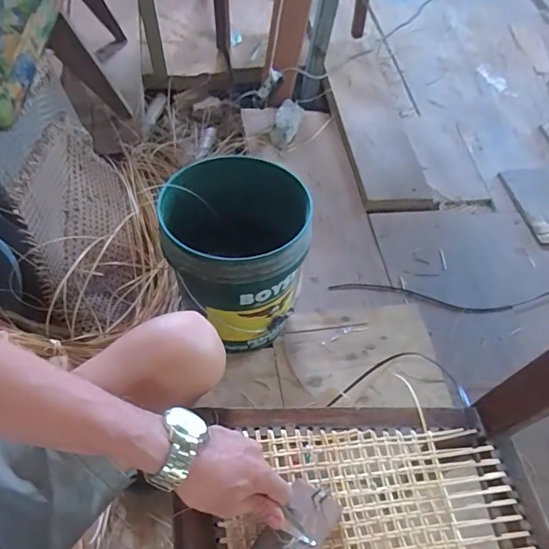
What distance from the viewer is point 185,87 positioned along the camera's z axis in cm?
174.8

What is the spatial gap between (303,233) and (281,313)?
0.214m

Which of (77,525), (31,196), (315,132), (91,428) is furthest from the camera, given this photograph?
(315,132)

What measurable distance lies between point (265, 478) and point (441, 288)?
94.8cm

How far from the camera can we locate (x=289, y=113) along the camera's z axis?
149.8 cm

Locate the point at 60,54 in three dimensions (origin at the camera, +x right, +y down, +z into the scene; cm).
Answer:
(-62.9, -61.1, 141.6)

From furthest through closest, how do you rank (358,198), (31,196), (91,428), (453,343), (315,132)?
(315,132) → (358,198) → (453,343) → (31,196) → (91,428)

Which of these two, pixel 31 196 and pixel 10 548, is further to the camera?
pixel 31 196

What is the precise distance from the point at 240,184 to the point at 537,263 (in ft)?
2.932

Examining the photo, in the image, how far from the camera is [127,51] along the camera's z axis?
69.64 inches

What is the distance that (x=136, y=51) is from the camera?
175.1cm

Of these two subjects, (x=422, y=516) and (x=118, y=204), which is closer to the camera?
(x=422, y=516)

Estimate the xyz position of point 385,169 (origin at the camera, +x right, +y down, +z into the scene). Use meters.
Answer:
(0.321, -0.288, 1.449)

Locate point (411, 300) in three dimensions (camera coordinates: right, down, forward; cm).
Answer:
(34.5, 8.1, 117.6)

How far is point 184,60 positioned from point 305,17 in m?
0.469

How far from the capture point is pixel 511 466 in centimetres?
50.2

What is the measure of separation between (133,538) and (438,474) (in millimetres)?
594

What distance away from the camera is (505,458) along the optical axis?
1.665ft

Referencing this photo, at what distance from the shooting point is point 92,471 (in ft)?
1.360

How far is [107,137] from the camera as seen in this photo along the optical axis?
1394 mm

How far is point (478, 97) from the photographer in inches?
70.04

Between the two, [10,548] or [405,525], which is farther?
[405,525]

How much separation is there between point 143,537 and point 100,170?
0.889 meters
